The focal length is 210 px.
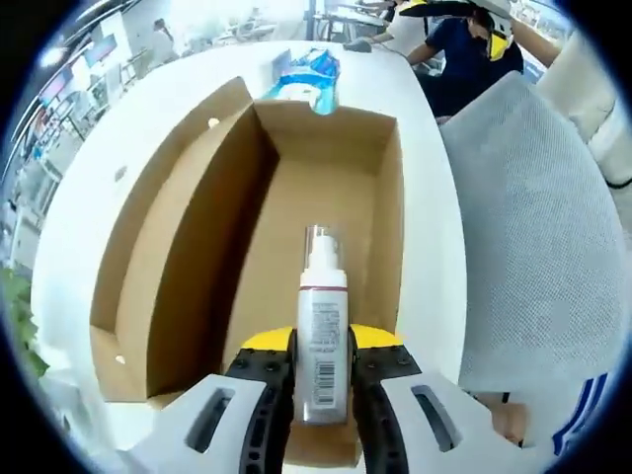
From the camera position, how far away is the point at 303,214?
9.00 inches

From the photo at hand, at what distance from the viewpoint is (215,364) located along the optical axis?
0.157 meters

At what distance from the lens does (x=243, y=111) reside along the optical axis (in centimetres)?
17.3

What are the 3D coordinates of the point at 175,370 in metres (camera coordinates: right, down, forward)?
(-0.119, 0.108, 0.107)

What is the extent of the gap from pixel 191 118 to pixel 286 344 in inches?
11.46

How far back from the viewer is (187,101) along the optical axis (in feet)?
1.091

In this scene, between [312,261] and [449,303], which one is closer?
[312,261]

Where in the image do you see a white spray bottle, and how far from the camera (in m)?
[324, 337], 0.098 m

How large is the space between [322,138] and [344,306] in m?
0.184

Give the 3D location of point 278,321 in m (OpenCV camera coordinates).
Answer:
(-0.043, 0.082, 0.184)

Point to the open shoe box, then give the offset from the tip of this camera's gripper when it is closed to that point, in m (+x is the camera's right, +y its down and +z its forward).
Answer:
(327, 207), offset (0.007, -0.081, 0.110)

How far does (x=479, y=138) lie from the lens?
0.807ft

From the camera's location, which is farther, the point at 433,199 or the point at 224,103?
the point at 433,199

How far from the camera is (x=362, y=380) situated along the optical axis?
61mm

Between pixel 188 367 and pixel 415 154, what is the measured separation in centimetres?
38.9

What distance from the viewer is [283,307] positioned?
18.9 centimetres

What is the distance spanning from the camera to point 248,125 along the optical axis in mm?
184

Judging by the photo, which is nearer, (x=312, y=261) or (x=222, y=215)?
(x=312, y=261)

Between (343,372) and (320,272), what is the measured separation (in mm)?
58
